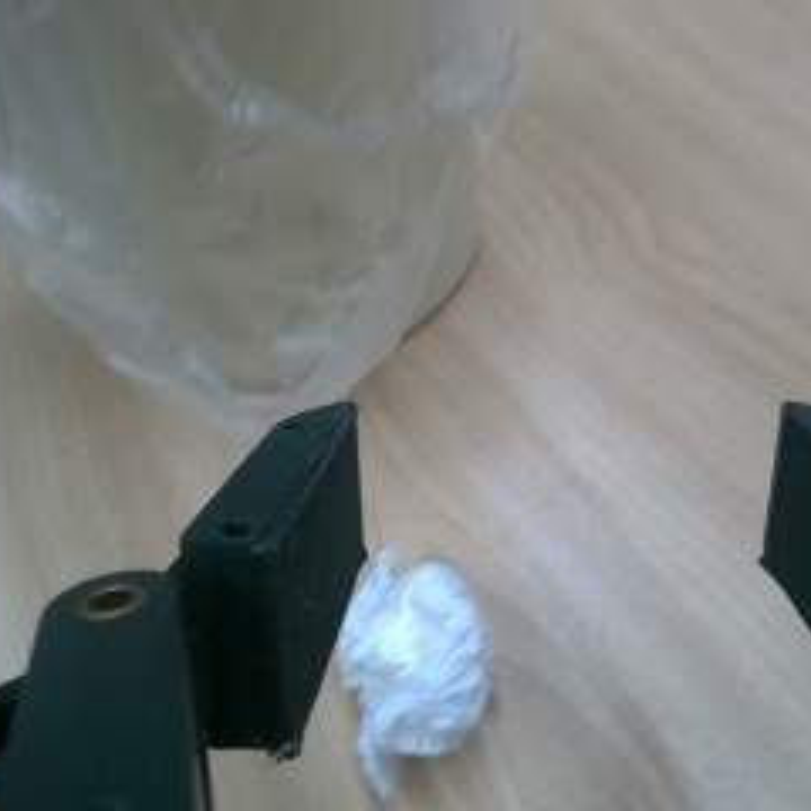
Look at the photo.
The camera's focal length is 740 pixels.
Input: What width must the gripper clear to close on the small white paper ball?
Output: 0.032 m
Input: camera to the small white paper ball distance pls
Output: 0.146 m
